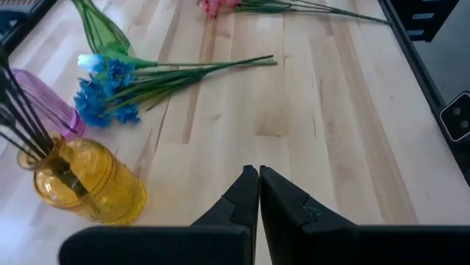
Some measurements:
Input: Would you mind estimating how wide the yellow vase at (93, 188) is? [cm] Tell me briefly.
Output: The yellow vase at (93, 188) is roughly 6.4 centimeters across.
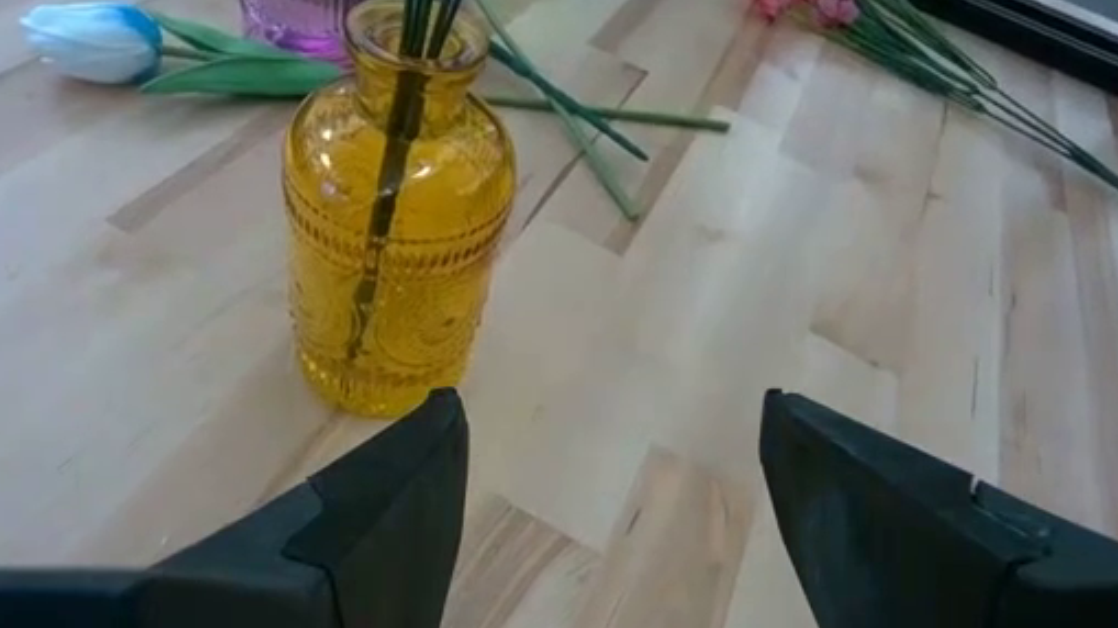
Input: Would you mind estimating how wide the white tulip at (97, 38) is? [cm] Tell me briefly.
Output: The white tulip at (97, 38) is roughly 3.1 centimeters across.
